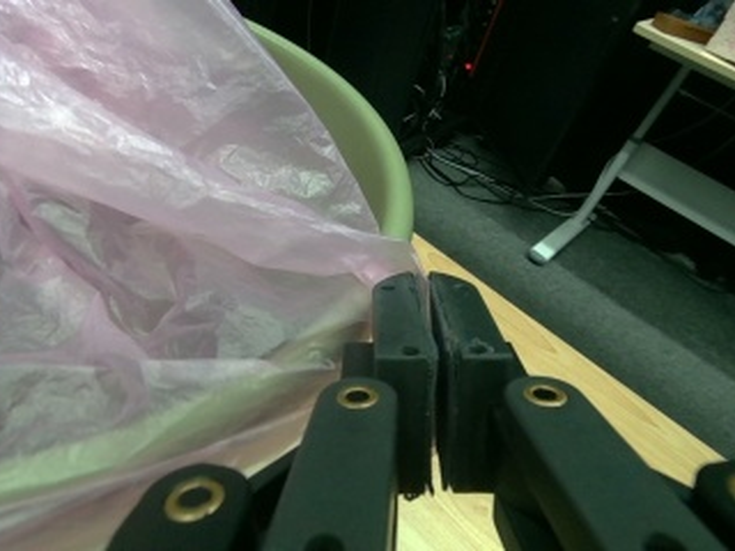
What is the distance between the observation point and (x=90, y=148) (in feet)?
0.49

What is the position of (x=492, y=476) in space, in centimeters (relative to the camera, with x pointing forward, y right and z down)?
(7.4, 1.9, 3.0)

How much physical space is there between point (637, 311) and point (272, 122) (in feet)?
5.51

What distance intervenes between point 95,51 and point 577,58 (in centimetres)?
154.5

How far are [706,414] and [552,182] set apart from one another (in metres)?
0.94

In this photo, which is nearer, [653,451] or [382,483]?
[382,483]

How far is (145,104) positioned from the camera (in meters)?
0.17

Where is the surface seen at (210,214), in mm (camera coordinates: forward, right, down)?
(144, -45, -17)

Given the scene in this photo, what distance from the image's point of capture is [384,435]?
0.06 metres

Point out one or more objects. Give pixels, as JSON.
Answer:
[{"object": "film", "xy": [65, 173]}]

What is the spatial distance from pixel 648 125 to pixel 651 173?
16.7 cm

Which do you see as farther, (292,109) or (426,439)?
(292,109)

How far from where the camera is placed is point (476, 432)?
0.08m

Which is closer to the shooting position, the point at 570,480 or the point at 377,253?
the point at 570,480

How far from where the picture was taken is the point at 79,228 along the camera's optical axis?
15.5cm

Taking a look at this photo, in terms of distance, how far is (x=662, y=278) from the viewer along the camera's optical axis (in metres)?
1.75

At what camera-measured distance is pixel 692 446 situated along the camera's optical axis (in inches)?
14.79

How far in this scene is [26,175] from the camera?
15.5 centimetres
